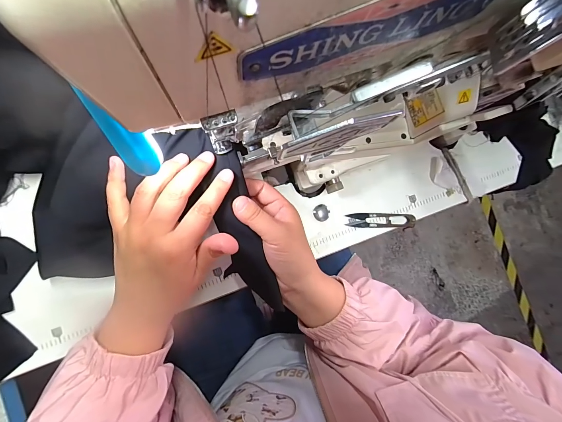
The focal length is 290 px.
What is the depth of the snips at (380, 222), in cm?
41.6
